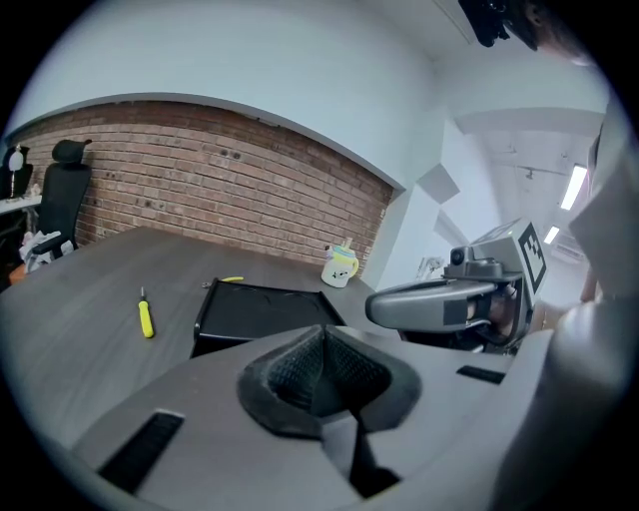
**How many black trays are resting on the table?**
There is one black tray on the table.

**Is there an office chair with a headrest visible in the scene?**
Yes, there is.

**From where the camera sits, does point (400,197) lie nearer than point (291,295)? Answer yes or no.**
No.

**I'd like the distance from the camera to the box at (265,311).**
24.2cm.

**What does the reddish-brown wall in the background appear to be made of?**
Brick.

